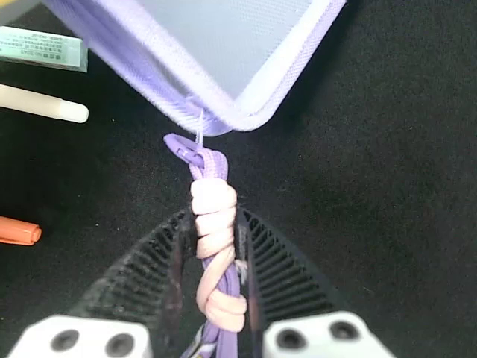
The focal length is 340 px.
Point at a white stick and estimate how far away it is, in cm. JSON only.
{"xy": [13, 98], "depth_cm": 19.4}
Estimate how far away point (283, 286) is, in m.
0.09
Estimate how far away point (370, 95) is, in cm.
23.6
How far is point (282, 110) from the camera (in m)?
0.23
